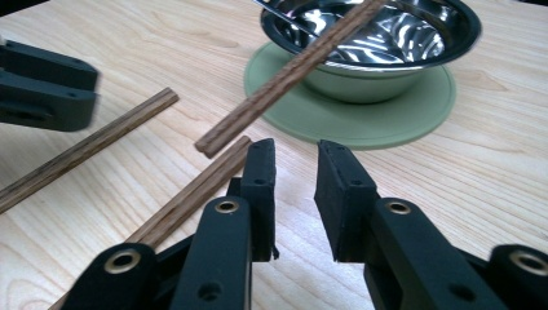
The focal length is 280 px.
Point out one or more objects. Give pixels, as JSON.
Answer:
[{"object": "bowl", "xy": [388, 58]}]

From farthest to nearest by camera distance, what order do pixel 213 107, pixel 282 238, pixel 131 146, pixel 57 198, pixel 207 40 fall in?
pixel 207 40
pixel 213 107
pixel 131 146
pixel 57 198
pixel 282 238

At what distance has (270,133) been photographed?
18.9 cm

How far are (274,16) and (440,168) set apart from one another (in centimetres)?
14.4

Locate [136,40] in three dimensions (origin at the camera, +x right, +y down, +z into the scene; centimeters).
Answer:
(-14.0, -11.6, 28.5)

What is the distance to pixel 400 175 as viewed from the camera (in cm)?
16.2

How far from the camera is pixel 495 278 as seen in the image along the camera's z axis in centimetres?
5.4

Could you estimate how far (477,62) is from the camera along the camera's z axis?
0.759 ft

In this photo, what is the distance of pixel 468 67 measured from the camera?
0.746 ft

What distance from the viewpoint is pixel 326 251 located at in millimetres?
135

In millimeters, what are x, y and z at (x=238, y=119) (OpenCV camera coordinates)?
(-14, -14, 111)

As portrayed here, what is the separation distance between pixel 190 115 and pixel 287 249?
122 mm

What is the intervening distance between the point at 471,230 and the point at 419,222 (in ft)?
0.338

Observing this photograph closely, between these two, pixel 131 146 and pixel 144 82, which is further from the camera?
pixel 144 82

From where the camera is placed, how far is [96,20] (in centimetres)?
32.3

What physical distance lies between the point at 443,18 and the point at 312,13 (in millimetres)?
95

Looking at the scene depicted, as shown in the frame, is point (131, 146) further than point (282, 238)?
Yes

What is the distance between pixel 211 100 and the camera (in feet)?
0.706
